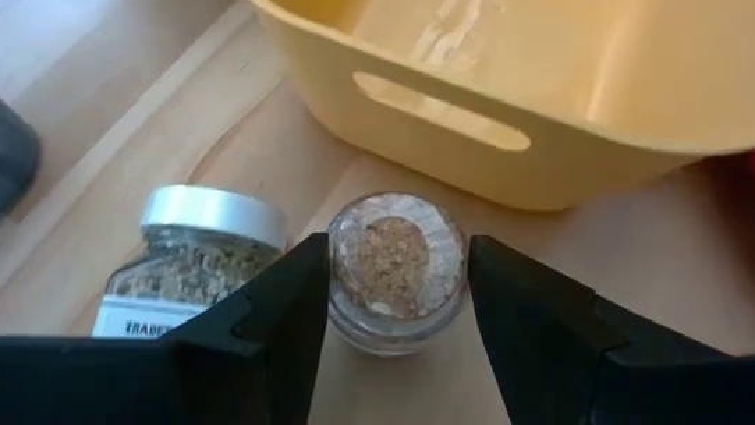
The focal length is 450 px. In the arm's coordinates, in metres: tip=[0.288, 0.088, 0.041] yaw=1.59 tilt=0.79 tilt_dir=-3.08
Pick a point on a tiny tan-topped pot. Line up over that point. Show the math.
Tiny tan-topped pot: pixel (397, 271)
Spot straight below the gripper: (386, 257)
Gap right in the picture ≈ 0.003 m
Gap up in the picture ≈ -0.005 m
Picture right, in the arm's axes = (cos(yaw), sin(yaw)) = (cos(1.59), sin(1.59)) = (-0.019, 1.000)
Picture up, in the arm's axes = (-sin(yaw), cos(yaw)) = (-1.000, -0.019)
Move = gap right × picture right + gap up × picture up = 0.003 × (-0.019, 1.000) + (-0.005) × (-1.000, -0.019) = (0.005, 0.003) m
Goal = tip + move = (0.288, 0.088) + (0.005, 0.003) = (0.293, 0.091) m
Length of the move = √(0.005² + 0.003²) = 0.006 m
Lined up already (within 0.02 m)? 0.006 < 0.02, so yes
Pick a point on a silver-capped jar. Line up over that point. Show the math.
Silver-capped jar: pixel (195, 265)
Spot straight below the gripper: (386, 257)
Gap right in the picture ≈ -0.050 m
Gap up in the picture ≈ 0.001 m
Picture right, in the arm's axes = (cos(yaw), sin(yaw)) = (cos(1.59), sin(1.59)) = (-0.019, 1.000)
Picture up, in the arm's axes = (-sin(yaw), cos(yaw)) = (-1.000, -0.019)
Move = gap right × picture right + gap up × picture up = -0.050 × (-0.019, 1.000) + 0.001 × (-1.000, -0.019) = (0.000, -0.050) m
Goal = tip + move = (0.288, 0.088) + (0.000, -0.050) = (0.288, 0.038) m
Length of the move = √(0.000² + (-0.050)²) = 0.050 m
Lined up already (within 0.02 m)? 0.050 ≥ 0.02, so no
